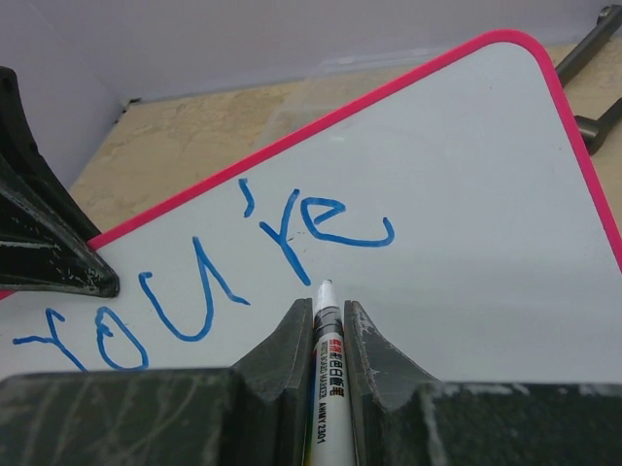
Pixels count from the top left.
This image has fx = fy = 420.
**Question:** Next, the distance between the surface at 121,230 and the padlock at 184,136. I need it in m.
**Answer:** not in view

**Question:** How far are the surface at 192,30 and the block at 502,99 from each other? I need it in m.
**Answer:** can't see any block

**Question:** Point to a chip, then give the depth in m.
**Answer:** chip not visible

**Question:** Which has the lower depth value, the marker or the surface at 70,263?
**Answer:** the marker

